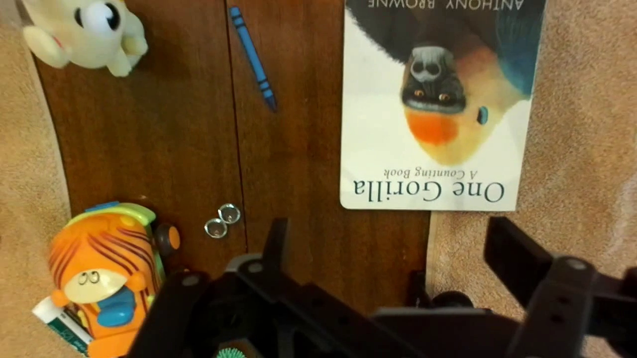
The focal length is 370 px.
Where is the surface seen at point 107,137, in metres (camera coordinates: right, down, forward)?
(-0.181, -0.037, 0.311)

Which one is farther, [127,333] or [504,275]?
[127,333]

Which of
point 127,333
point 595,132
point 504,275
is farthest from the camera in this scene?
point 595,132

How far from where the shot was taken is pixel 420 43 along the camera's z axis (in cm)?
29.5

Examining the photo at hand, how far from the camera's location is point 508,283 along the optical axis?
0.464 feet

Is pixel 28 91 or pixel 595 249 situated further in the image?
pixel 595 249

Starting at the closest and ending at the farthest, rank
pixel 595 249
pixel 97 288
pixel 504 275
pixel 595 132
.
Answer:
pixel 504 275, pixel 97 288, pixel 595 132, pixel 595 249

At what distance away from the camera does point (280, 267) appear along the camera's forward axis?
12.5cm

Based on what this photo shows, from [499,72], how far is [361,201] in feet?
0.514

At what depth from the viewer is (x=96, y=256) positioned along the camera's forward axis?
275 millimetres

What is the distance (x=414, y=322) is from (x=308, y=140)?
244 mm

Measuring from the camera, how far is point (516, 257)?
0.443ft

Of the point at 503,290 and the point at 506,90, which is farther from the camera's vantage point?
the point at 503,290

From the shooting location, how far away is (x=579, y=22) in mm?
305

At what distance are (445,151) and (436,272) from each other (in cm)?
12.1

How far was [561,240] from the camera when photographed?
35.5 centimetres

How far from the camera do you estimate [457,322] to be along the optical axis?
9.3 centimetres

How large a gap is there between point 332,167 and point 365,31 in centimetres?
11.7

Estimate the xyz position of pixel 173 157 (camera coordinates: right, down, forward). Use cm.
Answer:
(-12.8, -2.1, 31.9)

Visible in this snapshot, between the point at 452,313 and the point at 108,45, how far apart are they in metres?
0.239

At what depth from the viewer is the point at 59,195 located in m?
0.315

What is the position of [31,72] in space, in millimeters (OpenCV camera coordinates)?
(-230, -87, 290)

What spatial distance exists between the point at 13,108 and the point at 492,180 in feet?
1.332
